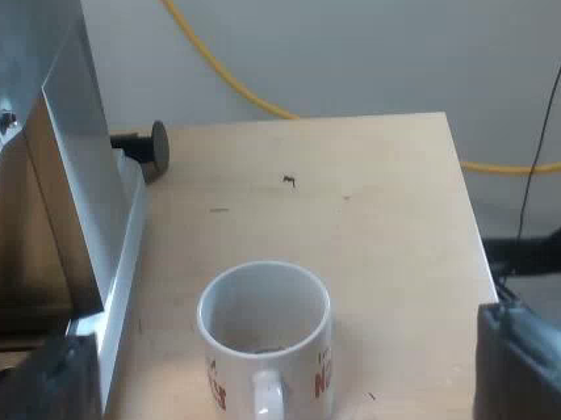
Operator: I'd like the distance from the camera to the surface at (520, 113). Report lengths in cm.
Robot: 131.6 centimetres
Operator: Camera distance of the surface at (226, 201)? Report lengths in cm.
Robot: 72.3 centimetres
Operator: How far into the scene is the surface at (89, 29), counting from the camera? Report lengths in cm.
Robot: 125.6 centimetres
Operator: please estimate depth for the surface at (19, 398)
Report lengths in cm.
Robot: 9.3 centimetres
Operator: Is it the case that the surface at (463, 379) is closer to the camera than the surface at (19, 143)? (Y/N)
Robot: N
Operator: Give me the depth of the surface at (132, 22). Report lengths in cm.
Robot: 124.6 centimetres
